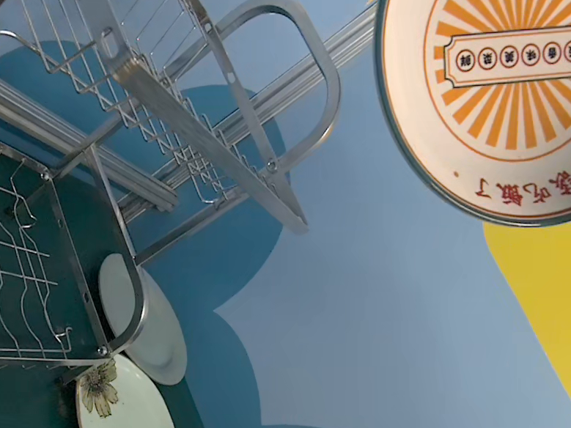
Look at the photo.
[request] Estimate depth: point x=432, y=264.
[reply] 81.5 cm.
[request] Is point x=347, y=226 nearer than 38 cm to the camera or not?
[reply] No.
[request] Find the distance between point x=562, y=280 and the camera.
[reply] 77.1 cm.
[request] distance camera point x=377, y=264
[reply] 83.6 cm.
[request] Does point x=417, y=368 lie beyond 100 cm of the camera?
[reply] No.
